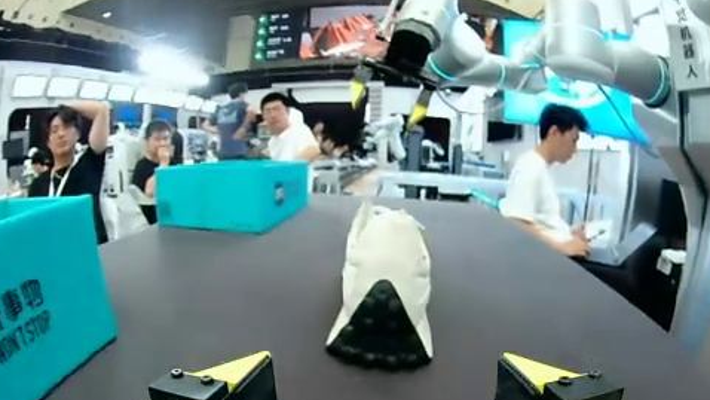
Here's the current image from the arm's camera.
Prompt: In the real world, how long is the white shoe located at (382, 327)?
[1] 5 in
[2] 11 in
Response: 1

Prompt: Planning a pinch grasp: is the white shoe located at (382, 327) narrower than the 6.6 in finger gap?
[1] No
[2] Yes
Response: 2

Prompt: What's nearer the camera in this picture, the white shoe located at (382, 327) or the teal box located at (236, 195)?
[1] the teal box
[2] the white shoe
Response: 2

